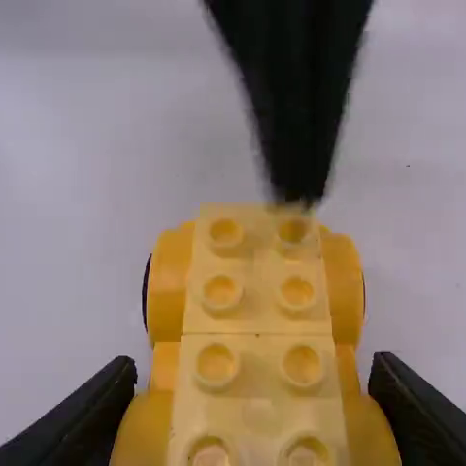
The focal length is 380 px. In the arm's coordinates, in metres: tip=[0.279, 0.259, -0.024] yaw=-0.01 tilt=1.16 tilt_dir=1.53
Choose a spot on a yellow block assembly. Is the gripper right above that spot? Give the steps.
Yellow block assembly: pixel (258, 335)
Going straight down, the gripper lands at: (258, 377)
Error right in the picture ≈ -0.002 m
Error up in the picture ≈ -0.001 m
Picture right, in the arm's axes = (cos(yaw), sin(yaw)) = (cos(-0.01), sin(-0.01)) = (1.000, -0.010)
Picture up, in the arm's axes = (-sin(yaw), cos(yaw)) = (0.010, 1.000)
Move = error right × picture right + error up × picture up = -0.002 × (1.000, -0.010) + (-0.001) × (0.010, 1.000) = (-0.002, -0.001) m
Target = tip + move = (0.279, 0.259) + (-0.002, -0.001) = (0.277, 0.258) m
Distance to move = √((-0.002)² + (-0.001)²) = 0.002 m
Lined up (within 0.02 m)? 0.002 < 0.02, so yes
